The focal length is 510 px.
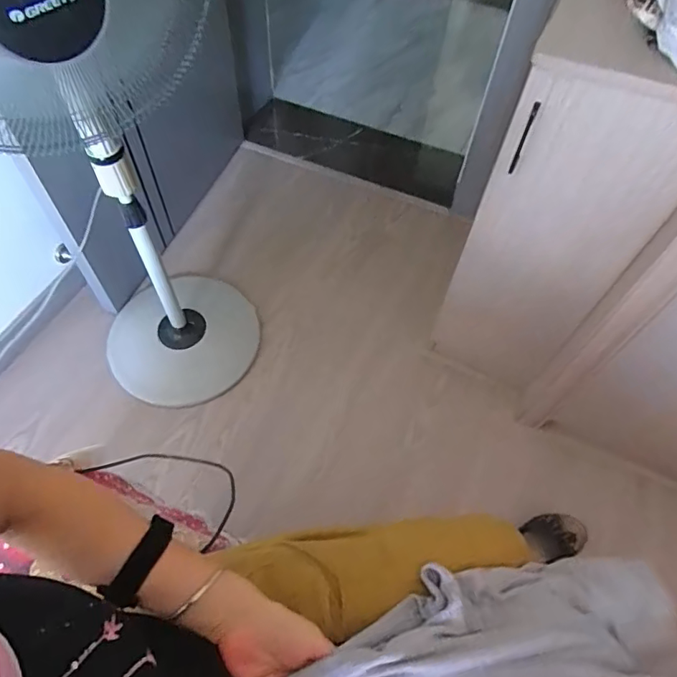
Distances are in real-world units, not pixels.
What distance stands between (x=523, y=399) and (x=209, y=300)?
0.807m

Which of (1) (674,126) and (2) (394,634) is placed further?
(1) (674,126)

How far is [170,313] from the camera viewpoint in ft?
4.027

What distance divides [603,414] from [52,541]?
1.027m

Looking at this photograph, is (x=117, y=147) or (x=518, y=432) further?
(x=518, y=432)

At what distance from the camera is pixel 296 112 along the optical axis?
177.2 centimetres

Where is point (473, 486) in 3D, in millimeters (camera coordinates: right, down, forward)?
(290, 321, 1135)

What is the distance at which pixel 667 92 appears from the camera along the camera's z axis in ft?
2.060

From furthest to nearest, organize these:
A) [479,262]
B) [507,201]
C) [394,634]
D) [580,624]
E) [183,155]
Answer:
1. [183,155]
2. [479,262]
3. [507,201]
4. [580,624]
5. [394,634]

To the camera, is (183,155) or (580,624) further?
(183,155)

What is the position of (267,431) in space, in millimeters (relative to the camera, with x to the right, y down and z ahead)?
(-167, 215, 1179)

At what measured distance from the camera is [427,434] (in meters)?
1.206

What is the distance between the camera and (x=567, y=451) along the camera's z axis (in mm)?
1138

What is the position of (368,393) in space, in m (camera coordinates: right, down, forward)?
(0.068, 0.132, 1.243)

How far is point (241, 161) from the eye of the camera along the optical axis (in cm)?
161.6

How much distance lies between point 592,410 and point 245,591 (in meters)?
0.886

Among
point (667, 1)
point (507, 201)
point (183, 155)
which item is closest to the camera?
point (667, 1)

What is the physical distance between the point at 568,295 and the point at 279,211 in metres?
0.898

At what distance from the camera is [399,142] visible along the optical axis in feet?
5.763

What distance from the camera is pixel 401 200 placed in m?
1.587

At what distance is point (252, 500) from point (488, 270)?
0.674 m

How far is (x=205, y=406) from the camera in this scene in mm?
1213

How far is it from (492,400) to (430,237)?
0.512m
